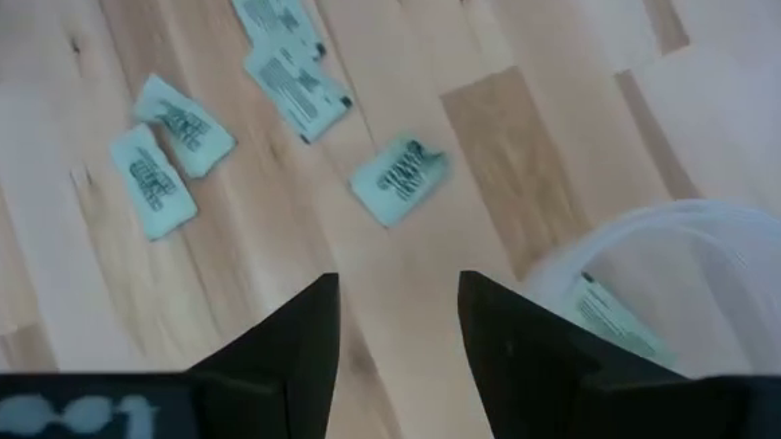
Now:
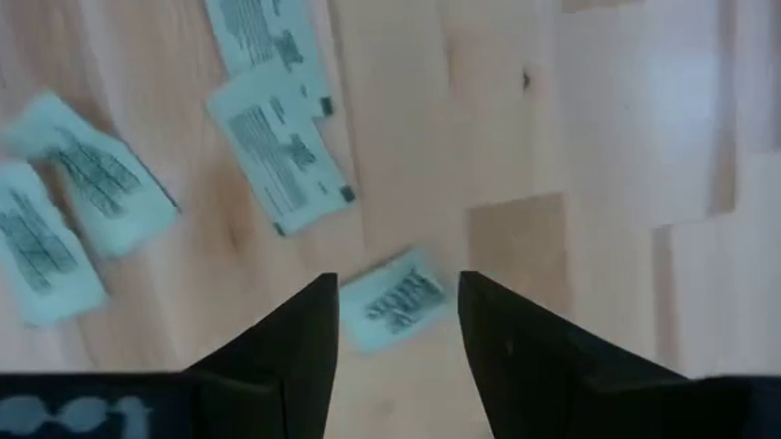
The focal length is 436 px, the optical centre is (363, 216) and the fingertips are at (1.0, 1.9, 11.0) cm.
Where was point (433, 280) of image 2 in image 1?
[426, 150]
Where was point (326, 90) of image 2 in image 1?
[318, 38]
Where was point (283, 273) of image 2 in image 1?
[313, 170]
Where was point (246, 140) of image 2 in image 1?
[270, 81]
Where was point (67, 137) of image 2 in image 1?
[165, 103]
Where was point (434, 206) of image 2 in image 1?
[413, 97]
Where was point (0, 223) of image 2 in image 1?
[132, 171]
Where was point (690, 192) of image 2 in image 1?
[637, 39]
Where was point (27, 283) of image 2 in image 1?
[149, 205]
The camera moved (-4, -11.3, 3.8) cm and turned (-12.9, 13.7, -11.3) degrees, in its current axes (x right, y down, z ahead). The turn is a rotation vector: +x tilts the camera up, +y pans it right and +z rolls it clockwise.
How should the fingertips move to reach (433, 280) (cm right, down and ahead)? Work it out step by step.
In image 1: (426, 150)
Lens distortion: small
With the camera's turn undone = (426, 150) rotated by (12.9, -13.7, 11.3) degrees = (344, 50)
Disparity in y = 50 - 280 = -230 px
Pixels from centre = 50 - 216 = -166 px
Depth = (focal length * move down - pixels from centre * move ahead) / disparity = (436 * (-11.3) - (-166) * 3.8) / (-230) = (-4926.8 - (-630.8)) / (-230) = -4296 / (-230) = 18.7 cm
Right of the camera = (x - centre x) * depth / focal length = (433 - 363) * 18.7 / 436 = 3.0 cm
Down from the camera = (y - centre y) * depth / focal length = (280 - 216) * 18.7 / 436 = 2.7 cm
From the fingertips = (right, down, depth) - fingertips = (3.0, 2.7, 18.7) - (1.0, 1.9, 11.0) = (2.0, 0.8, 7.7) cm
Between the fingers? no
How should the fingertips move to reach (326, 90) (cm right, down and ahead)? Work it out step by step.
In image 1: (318, 38)
Lens distortion: small
With the camera's turn undone = (318, 38) rotated by (12.9, -13.7, 11.3) degrees = (249, -121)
Disparity in y = -121 - 90 = -211 px
Pixels from centre = -121 - 216 = -337 px
Depth = (focal length * move down - pixels from centre * move ahead) / disparity = (436 * (-11.3) - (-337) * 3.8) / (-211) = (-4926.8 - (-1280.6)) / (-211) = -3646.2 / (-211) = 17.3 cm
Right of the camera = (x - centre x) * depth / focal length = (326 - 363) * 17.3 / 436 = -1.5 cm
Down from the camera = (y - centre y) * depth / focal length = (90 - 216) * 17.3 / 436 = -5.0 cm
From the fingertips = (right, down, depth) - fingertips = (-1.5, -5.0, 17.3) - (1.0, 1.9, 11.0) = (-2.5, -6.9, 6.3) cm
Between the fingers? no
